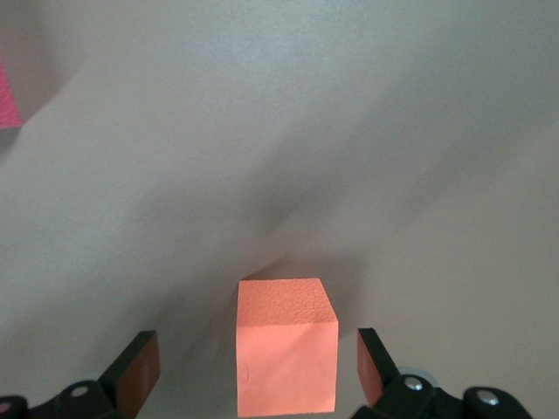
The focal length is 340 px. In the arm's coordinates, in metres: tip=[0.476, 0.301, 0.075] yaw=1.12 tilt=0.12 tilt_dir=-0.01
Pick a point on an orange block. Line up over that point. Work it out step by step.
Orange block: at (286, 318)
Spot straight below the gripper: (259, 314)
Gap right in the image ≈ 0.014 m
Gap up in the image ≈ -0.004 m
Image right, in the arm's axes = (cos(yaw), sin(yaw)) = (cos(1.12), sin(1.12)) = (0.436, 0.900)
Image up, in the arm's axes = (-sin(yaw), cos(yaw)) = (-0.900, 0.436)
Move = gap right * image right + gap up * image up = 0.014 * (0.436, 0.900) + (-0.004) * (-0.900, 0.436) = (0.010, 0.011) m
Target = tip + move = (0.476, 0.301) + (0.010, 0.011) = (0.486, 0.312) m
Length of the move = sqrt(0.010^2 + 0.011^2) = 0.015 m
Lined up before moving (within 0.02 m)? 0.015 < 0.02, so yes
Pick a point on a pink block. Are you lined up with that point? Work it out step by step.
Pink block: at (10, 120)
Spot straight below the gripper: (259, 314)
Gap right in the image ≈ -0.140 m
Gap up in the image ≈ 0.105 m
Image right, in the arm's axes = (cos(yaw), sin(yaw)) = (cos(1.12), sin(1.12)) = (0.436, 0.900)
Image up, in the arm's axes = (-sin(yaw), cos(yaw)) = (-0.900, 0.436)
Move = gap right * image right + gap up * image up = -0.140 * (0.436, 0.900) + 0.105 * (-0.900, 0.436) = (-0.156, -0.080) m
Target = tip + move = (0.476, 0.301) + (-0.156, -0.080) = (0.320, 0.221) m
Length of the move = sqrt((-0.156)^2 + (-0.080)^2) = 0.175 m
Lined up (within 0.02 m)? 0.175 >= 0.02, so no
